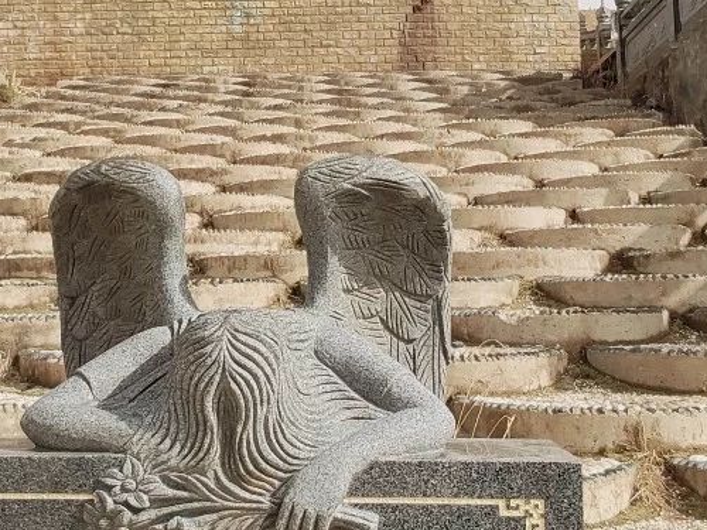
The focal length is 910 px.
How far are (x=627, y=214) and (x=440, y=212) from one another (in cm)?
379

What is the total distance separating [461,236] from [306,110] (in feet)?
12.6

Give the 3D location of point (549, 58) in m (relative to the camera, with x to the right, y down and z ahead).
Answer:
(2.65, -2.86, 13.05)

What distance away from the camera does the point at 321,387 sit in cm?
201

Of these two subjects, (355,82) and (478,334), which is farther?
(355,82)

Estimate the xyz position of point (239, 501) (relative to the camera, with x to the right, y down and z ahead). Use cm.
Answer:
(-24, 48, 184)

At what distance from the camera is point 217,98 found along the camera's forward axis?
9.76m

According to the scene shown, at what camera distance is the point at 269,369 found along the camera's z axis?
1.91 metres

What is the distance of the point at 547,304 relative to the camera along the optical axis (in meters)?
4.76

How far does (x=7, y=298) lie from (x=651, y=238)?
11.8ft

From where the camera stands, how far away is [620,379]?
164 inches

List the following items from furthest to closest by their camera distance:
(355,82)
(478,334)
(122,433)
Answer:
(355,82)
(478,334)
(122,433)

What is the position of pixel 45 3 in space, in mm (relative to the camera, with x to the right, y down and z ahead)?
(-4368, -3708, 12487)

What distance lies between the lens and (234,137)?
7586 mm

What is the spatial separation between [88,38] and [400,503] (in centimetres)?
1193

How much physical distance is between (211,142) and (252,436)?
5.61m

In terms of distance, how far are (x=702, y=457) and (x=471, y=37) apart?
33.8 ft

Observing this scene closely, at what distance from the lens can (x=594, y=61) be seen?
11792 millimetres

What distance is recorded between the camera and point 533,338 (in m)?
4.38

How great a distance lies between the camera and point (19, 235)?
5224mm

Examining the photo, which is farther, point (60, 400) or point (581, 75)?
point (581, 75)

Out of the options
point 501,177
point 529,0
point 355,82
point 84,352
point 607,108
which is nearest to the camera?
point 84,352

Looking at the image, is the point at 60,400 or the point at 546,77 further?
the point at 546,77
